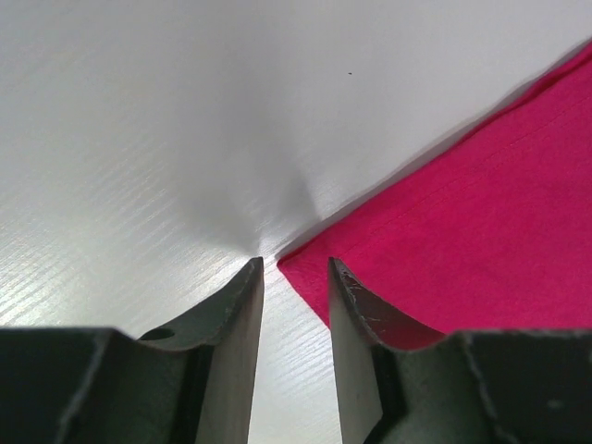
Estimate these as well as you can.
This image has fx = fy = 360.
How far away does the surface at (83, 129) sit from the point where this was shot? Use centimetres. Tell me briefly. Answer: Roughly 12.8cm.
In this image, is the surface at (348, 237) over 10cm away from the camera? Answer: yep
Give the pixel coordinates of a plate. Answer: I don't see the plate anywhere in the frame.
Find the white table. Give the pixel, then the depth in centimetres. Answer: (139, 139), 13.2cm
